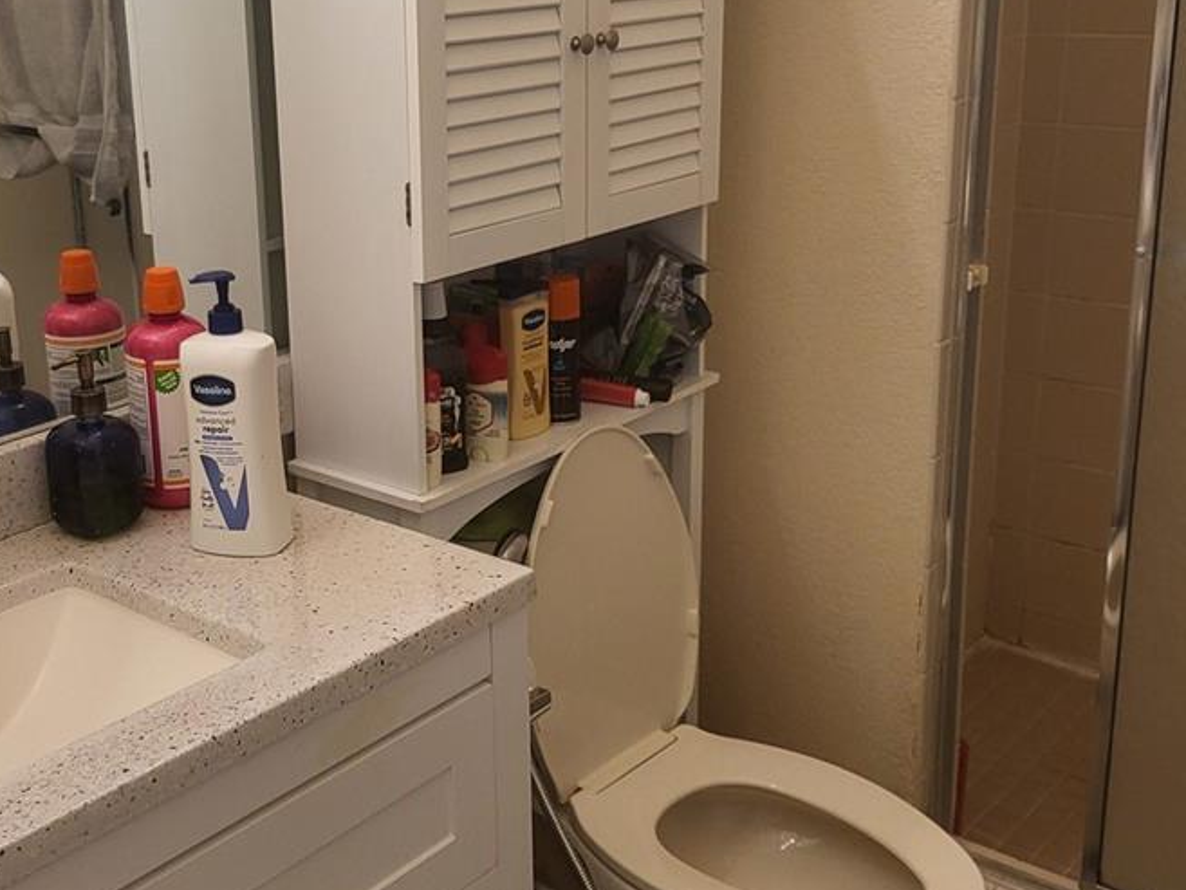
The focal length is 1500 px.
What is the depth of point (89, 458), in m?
1.41
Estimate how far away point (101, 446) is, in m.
1.41
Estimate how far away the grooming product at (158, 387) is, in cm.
151.9
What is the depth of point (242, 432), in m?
1.37
